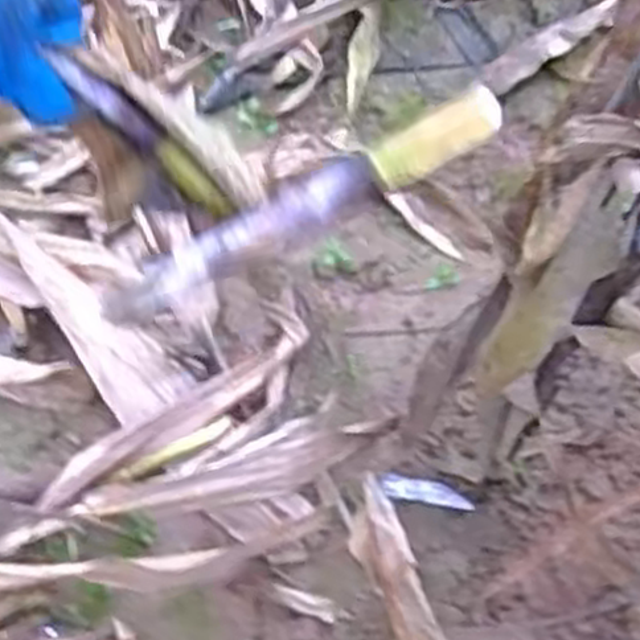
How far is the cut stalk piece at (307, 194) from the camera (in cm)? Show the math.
Edges: (107, 313), (500, 105)
Physical size ≈ 19.5 cm
Size in pixels = sqrt((500 - 107)^2 + (313 - 105)^2) = 445 px
Focal length ≈ 1030 px
Distance = focal length * physical size / size in pixels = 1030 * 19.5 / 445 = 45.1 cm
